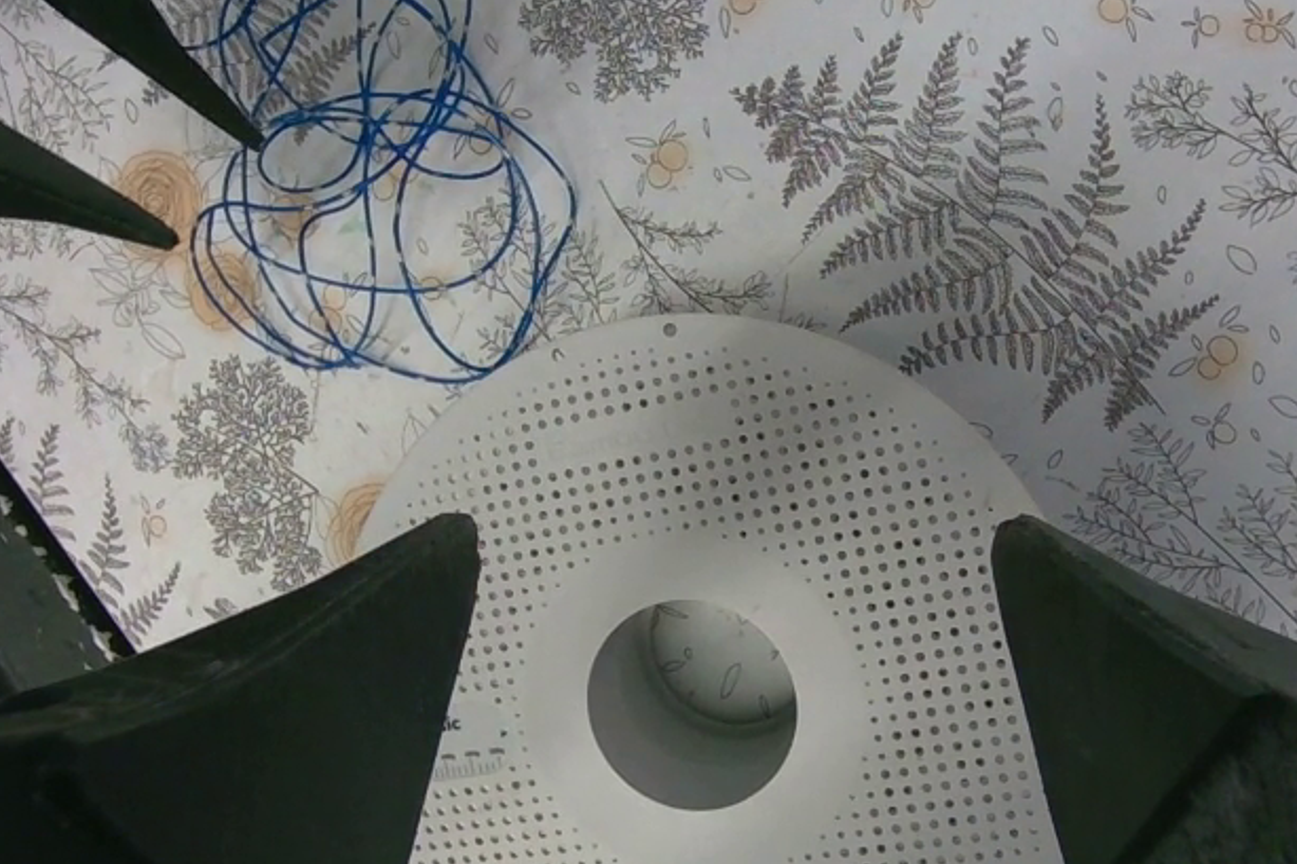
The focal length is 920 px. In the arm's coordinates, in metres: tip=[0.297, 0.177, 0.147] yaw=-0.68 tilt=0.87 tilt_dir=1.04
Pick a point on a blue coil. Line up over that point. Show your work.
Blue coil: at (385, 123)
Spot straight below the gripper: (794, 492)
Offset right in the image ≈ -0.148 m
Offset up in the image ≈ 0.119 m
Image right, in the arm's axes = (cos(yaw), sin(yaw)) = (cos(-0.68), sin(-0.68)) = (0.778, -0.629)
Image up, in the arm's axes = (-sin(yaw), cos(yaw)) = (0.629, 0.778)
Move = offset right × image right + offset up × image up = -0.148 × (0.778, -0.629) + 0.119 × (0.629, 0.778) = (-0.040, 0.186) m
New position = tip + move = (0.297, 0.177) + (-0.040, 0.186) = (0.257, 0.363) m
Distance to move = √((-0.040)² + 0.186²) = 0.190 m
Lined up before moving (within 0.02 m)? 0.190 ≥ 0.02, so no
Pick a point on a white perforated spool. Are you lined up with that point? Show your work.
White perforated spool: at (683, 434)
Spot straight below the gripper: (794, 492)
Offset right in the image ≈ -0.028 m
Offset up in the image ≈ 0.015 m
Image right, in the arm's axes = (cos(yaw), sin(yaw)) = (cos(-0.68), sin(-0.68)) = (0.778, -0.629)
Image up, in the arm's axes = (-sin(yaw), cos(yaw)) = (0.629, 0.778)
Move = offset right × image right + offset up × image up = -0.028 × (0.778, -0.629) + 0.015 × (0.629, 0.778) = (-0.012, 0.029) m
New position = tip + move = (0.297, 0.177) + (-0.012, 0.029) = (0.285, 0.206) m
Distance to move = √((-0.012)² + 0.029²) = 0.031 m
Lined up (within 0.02 m)? 0.031 ≥ 0.02, so no
